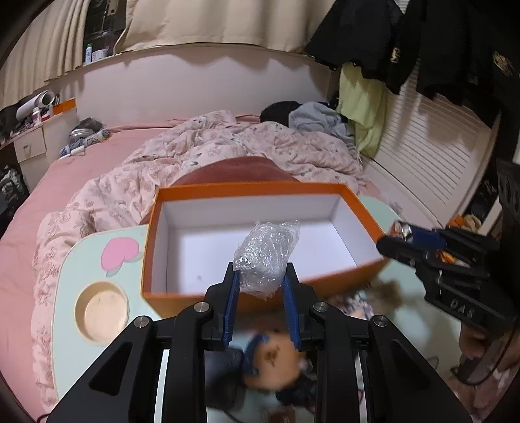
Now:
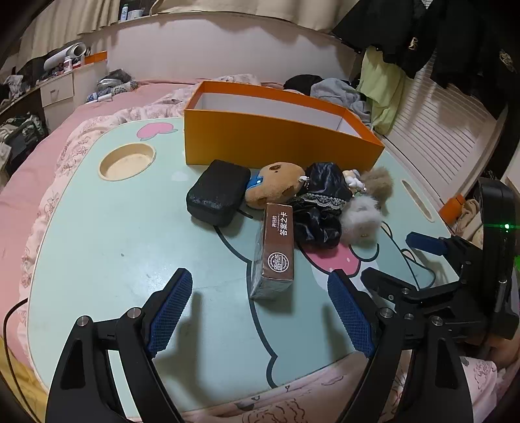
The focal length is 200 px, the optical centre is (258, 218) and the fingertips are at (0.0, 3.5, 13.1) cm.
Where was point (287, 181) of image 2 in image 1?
[289, 377]
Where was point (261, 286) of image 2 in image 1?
out of view
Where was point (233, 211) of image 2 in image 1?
[233, 392]
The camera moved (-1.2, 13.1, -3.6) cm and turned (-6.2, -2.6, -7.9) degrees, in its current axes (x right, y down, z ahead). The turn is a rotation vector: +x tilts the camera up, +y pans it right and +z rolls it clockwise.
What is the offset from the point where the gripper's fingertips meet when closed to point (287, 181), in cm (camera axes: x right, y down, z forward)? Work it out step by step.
Same point in image 1: (289, 377)
Lens distortion: too large to triangulate
Depth by eye ≈ 15.6 cm
Right of the camera = (x - centre x) · depth / focal length = (287 - 258) · 15.6 / 200 = 2.3 cm
Down from the camera = (y - centre y) · depth / focal length = (181 - 218) · 15.6 / 200 = -2.9 cm
Offset = (right, down, depth) - fingertips = (2.3, -2.9, 15.6) - (0.0, 3.5, 13.1) = (2.3, -6.4, 2.5) cm
Between the fingers? no
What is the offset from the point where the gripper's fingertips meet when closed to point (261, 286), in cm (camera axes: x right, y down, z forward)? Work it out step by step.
Same point in image 1: out of view, so can't triangulate
Depth by eye ≈ 11.3 cm
Right of the camera ≈ 0.2 cm
Down from the camera ≈ 4.0 cm
Offset = (right, down, depth) - fingertips = (0.2, 4.0, 11.3) - (0.0, 3.5, 13.1) = (0.2, 0.5, -1.8) cm
Between the fingers? yes
